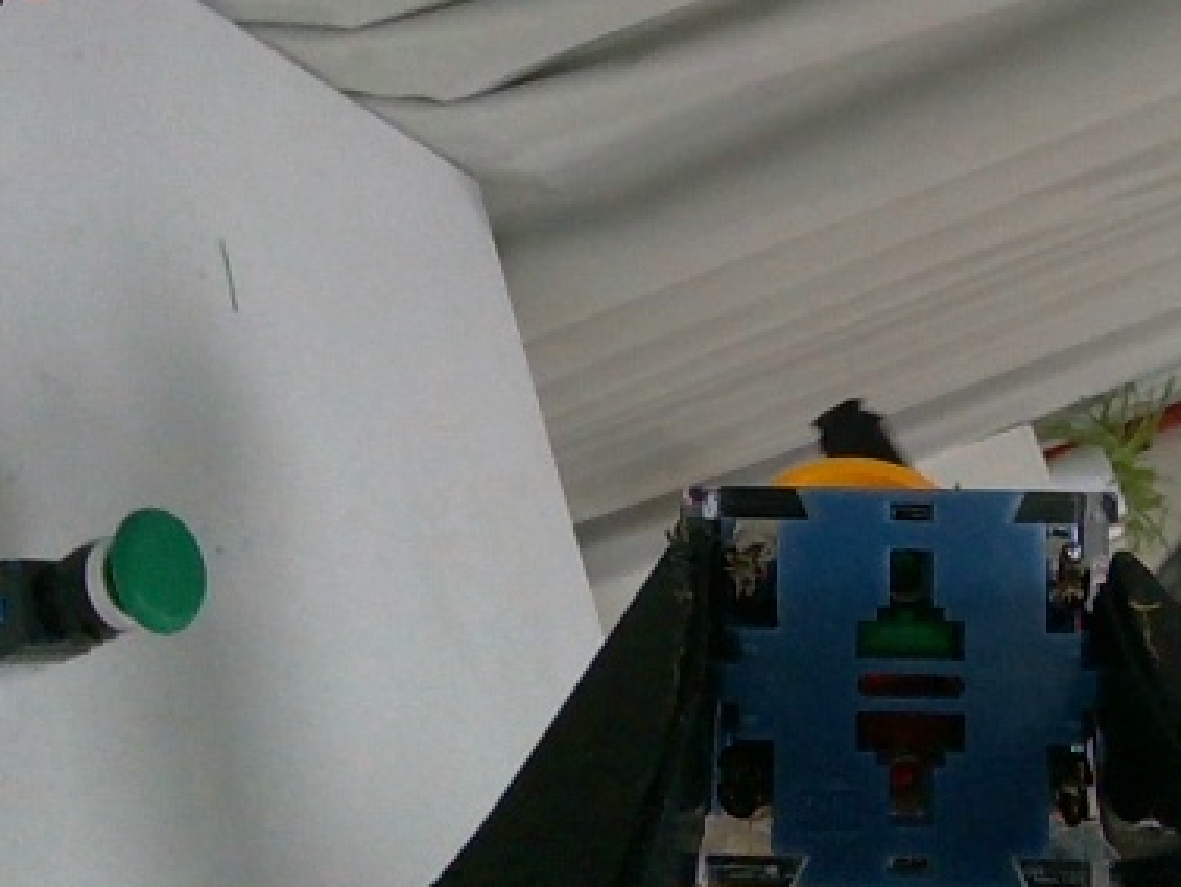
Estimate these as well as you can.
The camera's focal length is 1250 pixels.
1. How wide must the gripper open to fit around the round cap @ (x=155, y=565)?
I'd estimate 1.2 in.
